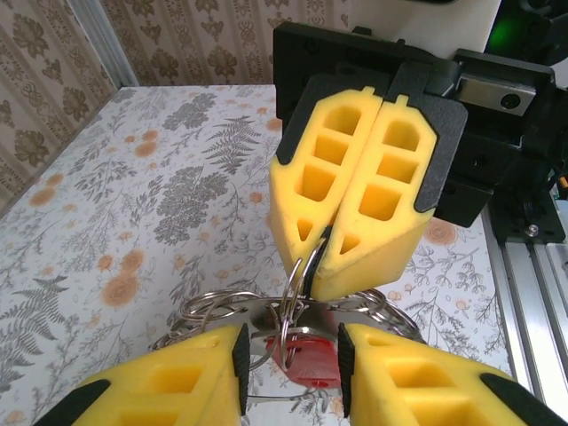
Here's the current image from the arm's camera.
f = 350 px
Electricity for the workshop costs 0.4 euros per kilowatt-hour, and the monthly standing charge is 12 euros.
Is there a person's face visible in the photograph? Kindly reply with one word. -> No
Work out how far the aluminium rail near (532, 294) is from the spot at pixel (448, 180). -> Approximately 306 mm.
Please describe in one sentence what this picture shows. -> Robotic gripper fingers with hollow sections are positioned around thin metal loops and a small red item above a surface with a floral and fern pattern.
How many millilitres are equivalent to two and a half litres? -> 2,500 millilitres
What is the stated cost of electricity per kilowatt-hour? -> 0.4 euros
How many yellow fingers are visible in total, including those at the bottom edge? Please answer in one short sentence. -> There are four yellow fingers visible.
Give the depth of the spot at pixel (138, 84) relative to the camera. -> Approximately 837 mm.
